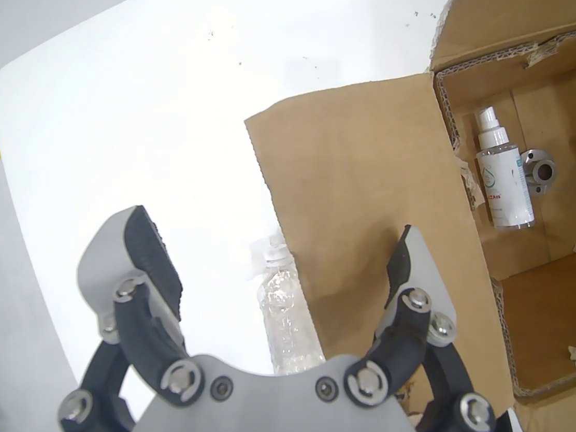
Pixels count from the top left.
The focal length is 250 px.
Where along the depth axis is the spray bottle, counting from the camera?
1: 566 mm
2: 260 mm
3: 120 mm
2
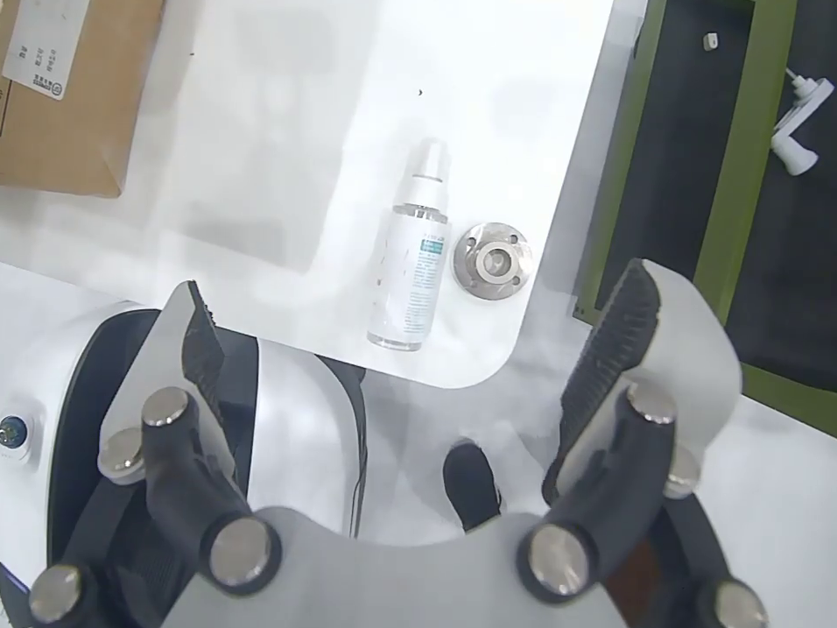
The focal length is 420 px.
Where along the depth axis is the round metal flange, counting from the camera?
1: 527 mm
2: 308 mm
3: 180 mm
2
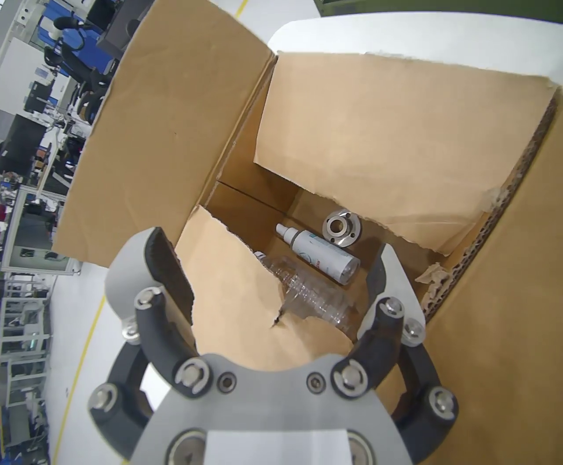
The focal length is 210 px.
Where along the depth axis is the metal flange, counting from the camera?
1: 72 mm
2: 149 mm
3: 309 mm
3
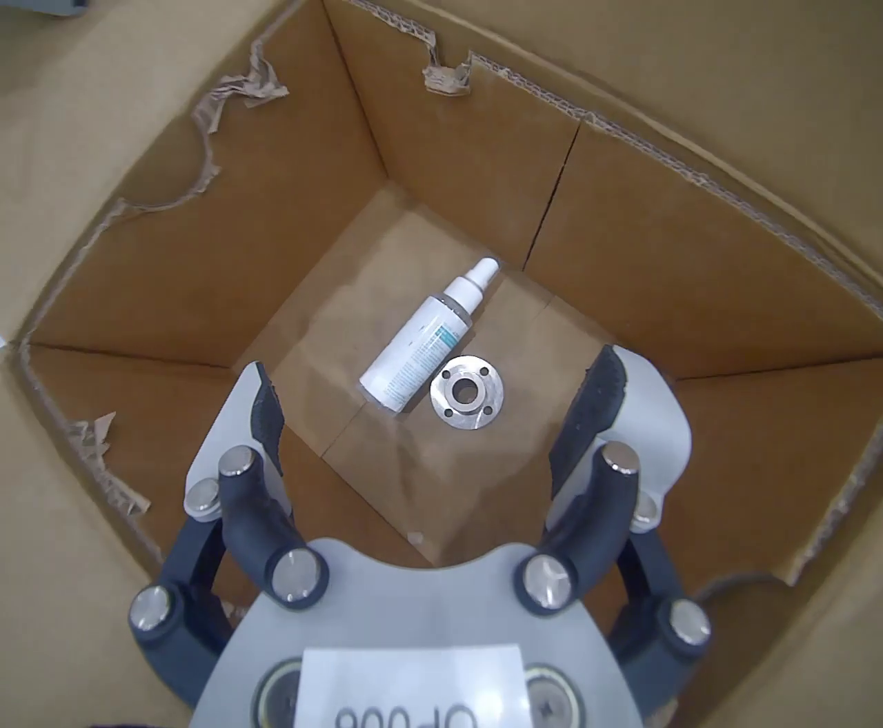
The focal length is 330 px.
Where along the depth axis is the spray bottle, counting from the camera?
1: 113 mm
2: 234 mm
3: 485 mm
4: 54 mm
2
